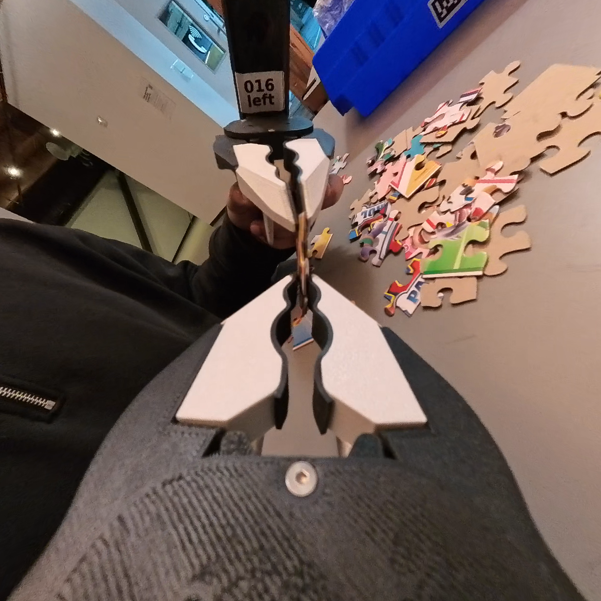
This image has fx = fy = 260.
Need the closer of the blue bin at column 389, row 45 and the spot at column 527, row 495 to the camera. The spot at column 527, row 495 is closest.
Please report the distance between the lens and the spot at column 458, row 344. Approximately 15.1 centimeters.
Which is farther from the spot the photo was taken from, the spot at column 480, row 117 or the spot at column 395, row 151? Probably the spot at column 395, row 151.
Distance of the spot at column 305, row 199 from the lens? Estimated at 14.1 centimeters.
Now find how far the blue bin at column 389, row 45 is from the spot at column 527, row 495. 42.6 centimeters or so.
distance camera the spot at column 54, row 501 Depth: 18.8 centimeters.
